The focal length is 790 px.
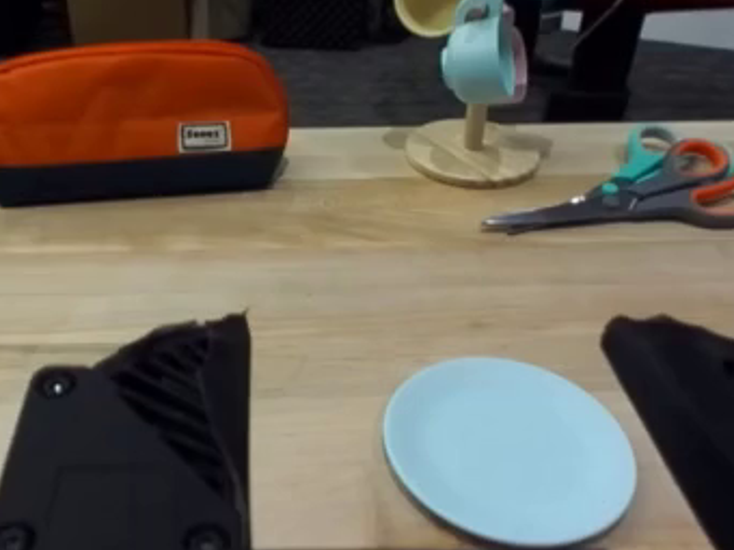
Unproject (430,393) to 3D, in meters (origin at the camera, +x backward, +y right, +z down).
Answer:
(-0.411, 0.031, 0.061)

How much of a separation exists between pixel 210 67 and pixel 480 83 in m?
0.18

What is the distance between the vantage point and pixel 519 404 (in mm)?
412

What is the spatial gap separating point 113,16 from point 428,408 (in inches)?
115.19

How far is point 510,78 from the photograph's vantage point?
0.56 metres

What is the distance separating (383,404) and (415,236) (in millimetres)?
160

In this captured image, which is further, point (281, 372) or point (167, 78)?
point (167, 78)

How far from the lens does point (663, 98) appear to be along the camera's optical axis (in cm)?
290.5

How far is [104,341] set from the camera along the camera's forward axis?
430 millimetres

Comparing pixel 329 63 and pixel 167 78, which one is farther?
pixel 329 63

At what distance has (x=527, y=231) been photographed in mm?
554

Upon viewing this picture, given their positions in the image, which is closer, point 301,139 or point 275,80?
point 275,80

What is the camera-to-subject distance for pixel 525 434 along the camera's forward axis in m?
0.40

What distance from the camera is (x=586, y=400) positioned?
0.41m

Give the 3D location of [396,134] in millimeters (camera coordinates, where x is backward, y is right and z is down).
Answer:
(-660, 23, -116)

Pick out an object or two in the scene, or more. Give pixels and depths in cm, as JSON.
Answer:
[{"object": "mug tree", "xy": [476, 132], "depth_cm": 61.4}, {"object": "light blue plate", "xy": [512, 449], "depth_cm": 38.8}]

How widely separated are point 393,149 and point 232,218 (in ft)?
0.54

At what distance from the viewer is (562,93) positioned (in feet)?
5.26
